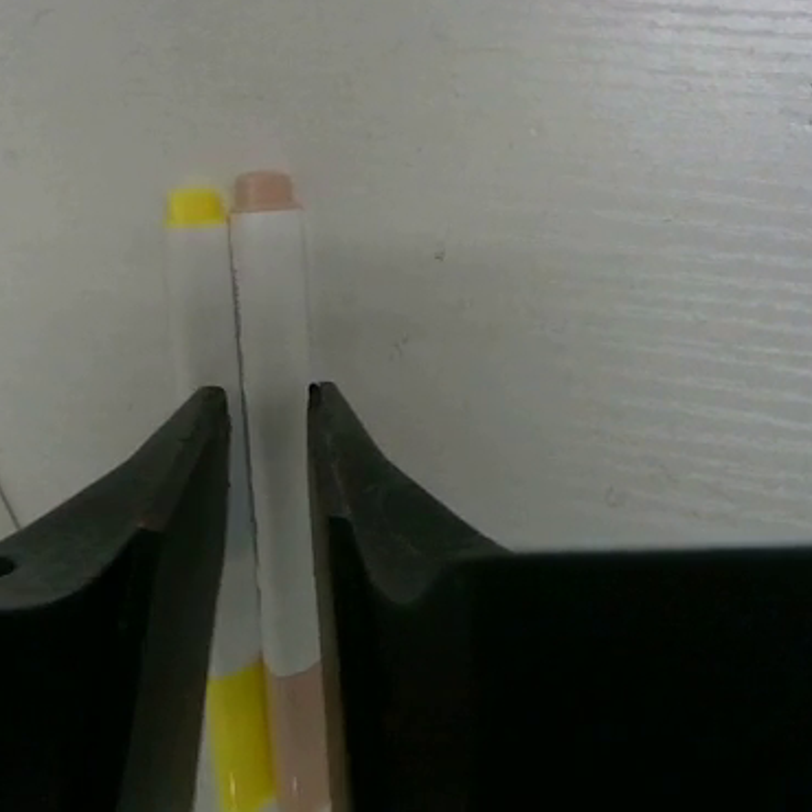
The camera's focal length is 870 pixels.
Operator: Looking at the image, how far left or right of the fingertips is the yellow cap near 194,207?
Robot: Roughly 1.4 cm left.
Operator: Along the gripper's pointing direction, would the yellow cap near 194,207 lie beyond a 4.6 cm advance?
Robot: No.
